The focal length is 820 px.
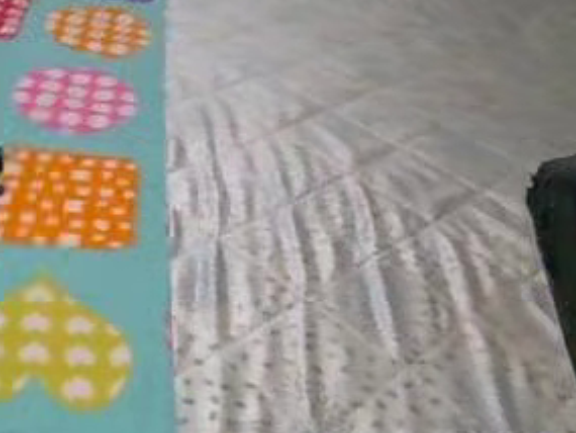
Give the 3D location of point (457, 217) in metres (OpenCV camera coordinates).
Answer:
(0.159, -0.001, 0.813)

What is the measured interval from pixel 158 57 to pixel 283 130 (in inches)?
6.85

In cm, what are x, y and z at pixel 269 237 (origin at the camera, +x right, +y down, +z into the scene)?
(-1.6, 1.7, 71.4)

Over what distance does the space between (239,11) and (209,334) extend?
1.875 feet

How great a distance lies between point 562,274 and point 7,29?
869mm

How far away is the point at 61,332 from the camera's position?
57.0 centimetres

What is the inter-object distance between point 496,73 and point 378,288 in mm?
499

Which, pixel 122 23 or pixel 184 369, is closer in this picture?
pixel 184 369

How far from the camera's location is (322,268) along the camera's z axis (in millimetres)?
701

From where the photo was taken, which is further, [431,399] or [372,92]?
[372,92]

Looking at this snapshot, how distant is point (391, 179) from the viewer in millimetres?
836

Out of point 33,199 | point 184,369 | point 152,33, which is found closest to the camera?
point 184,369

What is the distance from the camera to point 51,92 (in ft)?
2.645

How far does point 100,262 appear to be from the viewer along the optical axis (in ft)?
2.084

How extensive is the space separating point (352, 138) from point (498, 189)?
0.154 meters

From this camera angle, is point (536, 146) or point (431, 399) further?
point (536, 146)

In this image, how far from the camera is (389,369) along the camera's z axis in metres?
0.631

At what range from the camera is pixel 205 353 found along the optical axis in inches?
23.38

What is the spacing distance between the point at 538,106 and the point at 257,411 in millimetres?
640

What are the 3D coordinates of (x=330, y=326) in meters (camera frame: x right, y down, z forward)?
(0.031, 0.082, 0.649)

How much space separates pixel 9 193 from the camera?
67.0 centimetres

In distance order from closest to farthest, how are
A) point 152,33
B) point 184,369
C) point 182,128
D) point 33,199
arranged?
1. point 184,369
2. point 33,199
3. point 182,128
4. point 152,33

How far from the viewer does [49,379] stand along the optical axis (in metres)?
0.536
